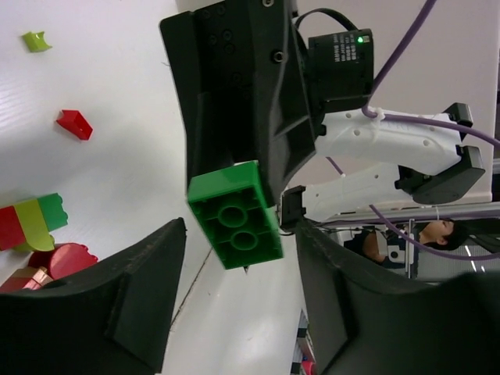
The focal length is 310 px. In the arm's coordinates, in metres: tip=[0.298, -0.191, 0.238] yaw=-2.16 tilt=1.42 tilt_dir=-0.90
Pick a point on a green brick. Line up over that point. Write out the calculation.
Green brick: pixel (51, 203)
Going straight down, the gripper lands at: (239, 225)
Offset right in the image ≈ 0.023 m, ignoring height (the point only appears left of the landing spot because of the viewpoint)
Offset up in the image ≈ 0.049 m
Image right, in the arm's axes = (cos(yaw), sin(yaw)) = (cos(-2.16), sin(-2.16)) = (-0.556, -0.831)
Image up, in the arm's axes = (-sin(yaw), cos(yaw)) = (0.831, -0.556)
Move = offset right · image right + offset up · image up = 0.023 · (-0.556, -0.831) + 0.049 · (0.831, -0.556) = (0.028, -0.046) m
Goal = tip + move = (0.298, -0.191) + (0.028, -0.046) = (0.326, -0.237) m
Length of the move = √(0.028² + (-0.046)²) = 0.054 m
Already lined up (within 0.02 m)? 0.054 ≥ 0.02, so no
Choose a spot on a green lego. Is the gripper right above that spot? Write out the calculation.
Green lego: pixel (226, 201)
Going straight down, the gripper lands at: (239, 225)
Offset right in the image ≈ -0.017 m
Offset up in the image ≈ 0.008 m
Image right, in the arm's axes = (cos(yaw), sin(yaw)) = (cos(-2.16), sin(-2.16)) = (-0.556, -0.831)
Image up, in the arm's axes = (-sin(yaw), cos(yaw)) = (0.831, -0.556)
Move = offset right · image right + offset up · image up = -0.017 · (-0.556, -0.831) + 0.008 · (0.831, -0.556) = (0.016, 0.010) m
Goal = tip + move = (0.298, -0.191) + (0.016, 0.010) = (0.314, -0.181) m
Length of the move = √(0.016² + 0.010²) = 0.019 m
Lined up (within 0.02 m)? 0.019 < 0.02, so yes
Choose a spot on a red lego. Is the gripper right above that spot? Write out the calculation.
Red lego: pixel (72, 120)
Going straight down, the gripper lands at: (239, 225)
Offset right in the image ≈ 0.030 m, ignoring height (the point only appears left of the landing spot because of the viewpoint)
Offset up in the image ≈ 0.142 m
Image right, in the arm's axes = (cos(yaw), sin(yaw)) = (cos(-2.16), sin(-2.16)) = (-0.556, -0.831)
Image up, in the arm's axes = (-sin(yaw), cos(yaw)) = (0.831, -0.556)
Move = offset right · image right + offset up · image up = 0.030 · (-0.556, -0.831) + 0.142 · (0.831, -0.556) = (0.101, -0.104) m
Goal = tip + move = (0.298, -0.191) + (0.101, -0.104) = (0.399, -0.295) m
Length of the move = √(0.101² + (-0.104)²) = 0.145 m
Lined up (within 0.02 m)? 0.145 ≥ 0.02, so no
